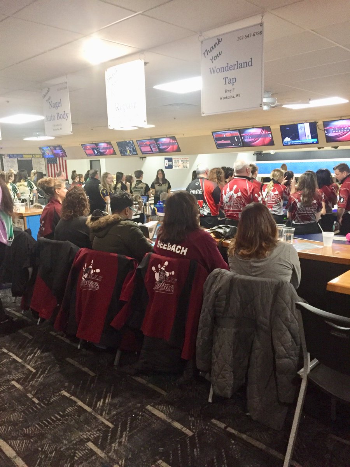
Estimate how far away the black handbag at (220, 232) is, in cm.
302.5
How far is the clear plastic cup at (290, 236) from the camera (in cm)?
269.1
